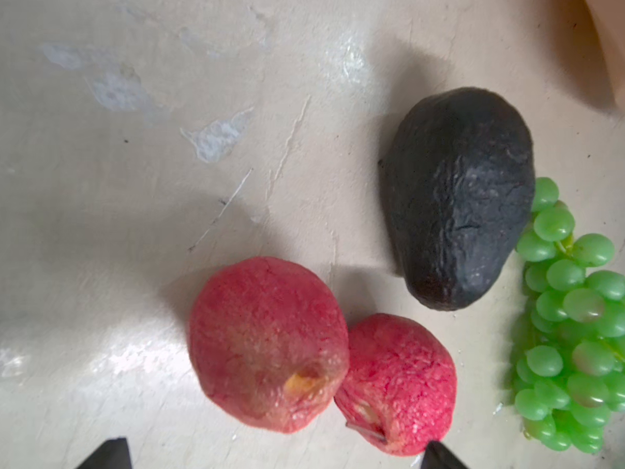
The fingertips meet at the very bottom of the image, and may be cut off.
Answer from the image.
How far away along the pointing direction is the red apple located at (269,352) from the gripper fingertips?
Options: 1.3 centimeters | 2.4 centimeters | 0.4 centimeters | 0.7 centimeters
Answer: 2.4 centimeters
